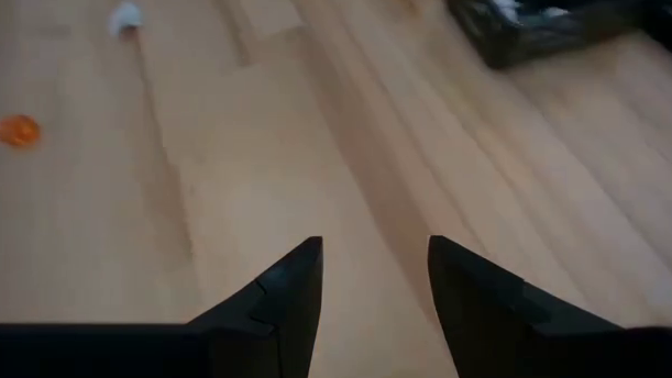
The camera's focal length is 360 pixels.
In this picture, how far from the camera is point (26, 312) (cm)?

20.5 cm

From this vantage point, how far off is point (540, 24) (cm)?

23.1 cm

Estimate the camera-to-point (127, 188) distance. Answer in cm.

23.9 cm

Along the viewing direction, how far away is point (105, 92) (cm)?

27.8 cm

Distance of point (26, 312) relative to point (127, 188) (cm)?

8.7 cm

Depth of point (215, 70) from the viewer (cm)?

28.4 cm

